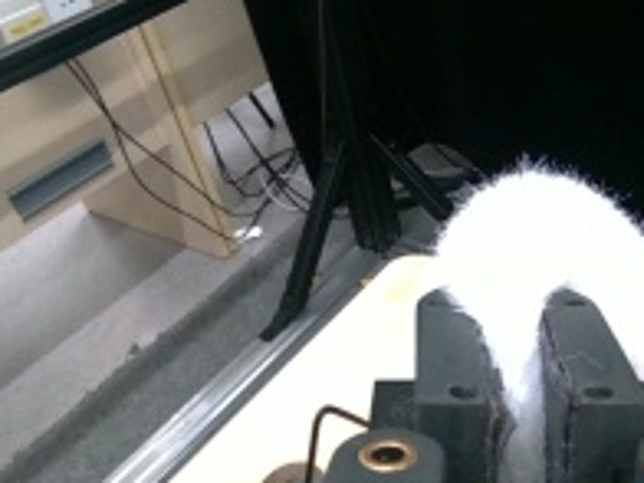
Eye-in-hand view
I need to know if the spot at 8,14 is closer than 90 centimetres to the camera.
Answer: nope
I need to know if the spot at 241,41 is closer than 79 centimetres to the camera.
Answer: nope
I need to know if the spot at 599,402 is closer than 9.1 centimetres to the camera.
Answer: yep
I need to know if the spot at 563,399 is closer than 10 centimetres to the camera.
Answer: yep
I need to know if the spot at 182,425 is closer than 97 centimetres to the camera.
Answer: nope
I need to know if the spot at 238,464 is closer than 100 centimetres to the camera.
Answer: yep
